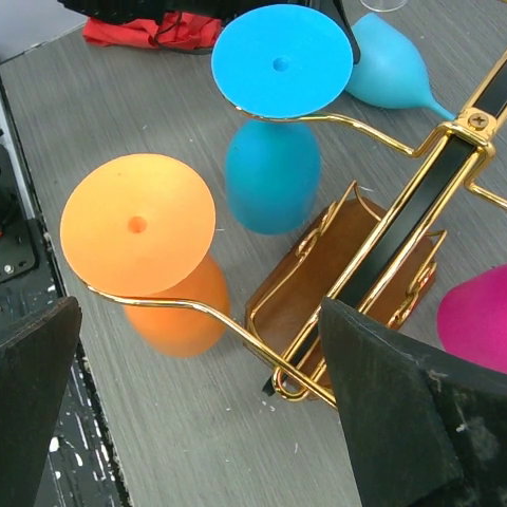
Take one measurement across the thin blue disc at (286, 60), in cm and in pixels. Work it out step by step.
Physical size ~ 7.6 cm
Edge pixels: (213, 75), (351, 47)
Apparent size = sqrt((351 - 213)**2 + (75 - 47)**2) = 141 px
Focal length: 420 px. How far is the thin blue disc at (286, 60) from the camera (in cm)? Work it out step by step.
Depth = focal length * physical size / apparent size = 420 * 7.6 / 141 = 22.6 cm
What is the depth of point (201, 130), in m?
0.541
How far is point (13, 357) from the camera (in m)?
0.099
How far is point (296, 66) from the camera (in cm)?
22.4
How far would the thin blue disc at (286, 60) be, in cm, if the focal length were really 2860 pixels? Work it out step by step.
Depth = focal length * physical size / apparent size = 2860 * 7.6 / 141 = 154.2 cm
